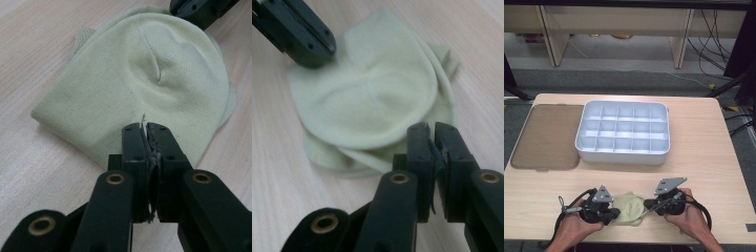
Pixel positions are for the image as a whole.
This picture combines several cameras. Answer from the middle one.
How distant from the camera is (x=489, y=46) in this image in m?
0.14

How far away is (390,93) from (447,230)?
69 millimetres

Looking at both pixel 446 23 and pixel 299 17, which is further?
pixel 446 23

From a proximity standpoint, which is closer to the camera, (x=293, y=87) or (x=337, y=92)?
(x=337, y=92)

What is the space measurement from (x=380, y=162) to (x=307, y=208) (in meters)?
0.05

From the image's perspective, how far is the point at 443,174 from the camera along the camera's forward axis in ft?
0.23

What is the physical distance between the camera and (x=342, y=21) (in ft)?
0.59

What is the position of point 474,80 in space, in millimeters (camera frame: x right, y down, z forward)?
(59, -28, 134)

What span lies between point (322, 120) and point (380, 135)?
0.04m

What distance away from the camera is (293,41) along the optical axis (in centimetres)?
13.2

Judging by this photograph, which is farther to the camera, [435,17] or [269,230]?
[435,17]

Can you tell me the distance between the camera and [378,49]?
0.14m

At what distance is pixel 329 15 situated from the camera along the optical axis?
18.8cm

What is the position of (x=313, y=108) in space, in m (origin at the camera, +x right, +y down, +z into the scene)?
(-0.033, -0.009, 0.123)

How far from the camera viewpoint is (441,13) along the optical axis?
6.47 inches

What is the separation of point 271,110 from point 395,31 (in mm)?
93

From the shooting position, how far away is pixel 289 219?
12.3 cm

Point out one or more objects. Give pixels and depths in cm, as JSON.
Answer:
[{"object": "cloth", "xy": [370, 99], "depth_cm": 11.6}]
